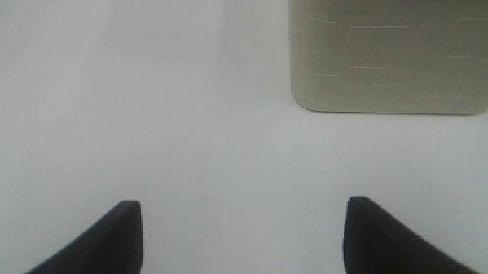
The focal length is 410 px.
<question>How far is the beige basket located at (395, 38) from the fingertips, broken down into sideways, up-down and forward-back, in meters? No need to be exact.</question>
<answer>right: 0.13, up: 0.02, forward: 0.24</answer>
